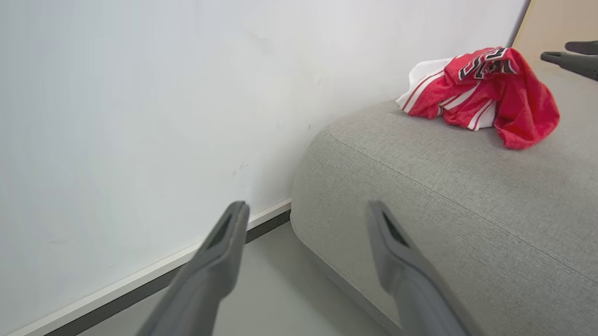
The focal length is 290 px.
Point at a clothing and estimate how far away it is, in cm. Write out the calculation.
Pixel: (480, 87)
Opposite edges: (415, 66), (559, 114)
Size in pixels = sqrt((559 - 415)^2 + (114 - 66)^2) = 152 px
True size ≈ 22.4 cm
Depth = focal length * true size / size in pixels = 290 * 22.4 / 152 = 42.7 cm
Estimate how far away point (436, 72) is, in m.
0.455
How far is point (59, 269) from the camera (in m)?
0.415
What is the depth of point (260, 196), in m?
0.645
